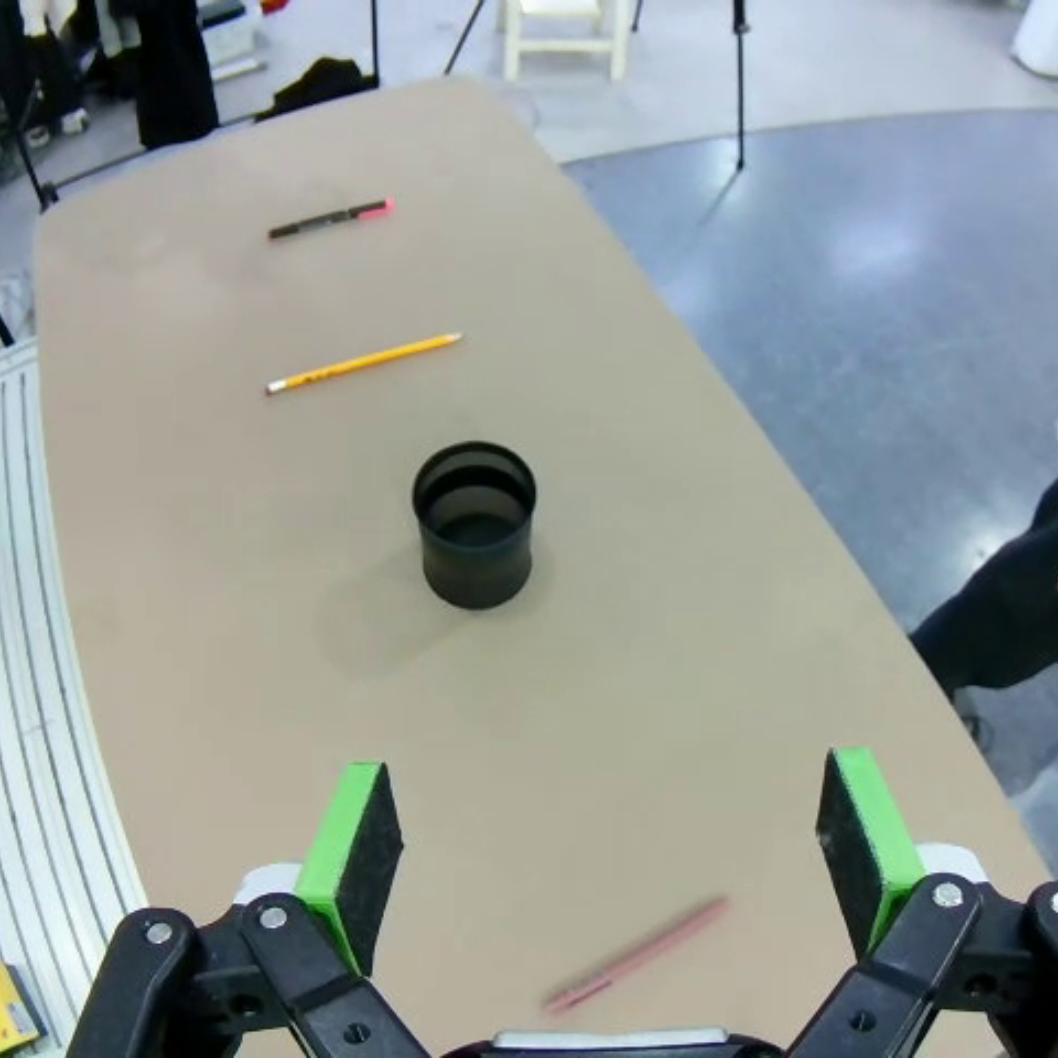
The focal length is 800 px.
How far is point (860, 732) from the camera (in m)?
0.568
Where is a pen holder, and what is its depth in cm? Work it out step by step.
Location: (474, 490)
Edges: (473, 441), (473, 609)
Span in the image = 609 - 441 = 168 px
True span ~ 12.2 cm
Depth = focal length * true span / span in the image = 800 * 12.2 / 168 = 58.1 cm
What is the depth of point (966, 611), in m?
1.095
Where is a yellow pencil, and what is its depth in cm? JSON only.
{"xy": [446, 340], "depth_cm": 70.0}
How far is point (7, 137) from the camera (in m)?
2.289
